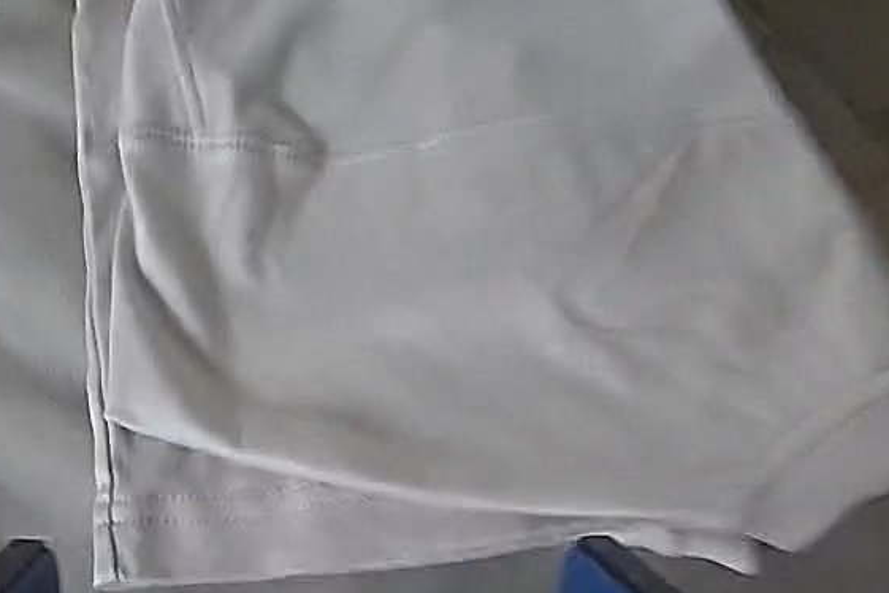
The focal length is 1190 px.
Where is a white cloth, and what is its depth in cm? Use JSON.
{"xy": [465, 240], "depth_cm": 34.1}
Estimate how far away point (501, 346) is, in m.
0.323
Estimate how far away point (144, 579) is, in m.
0.293
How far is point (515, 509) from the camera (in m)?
0.297
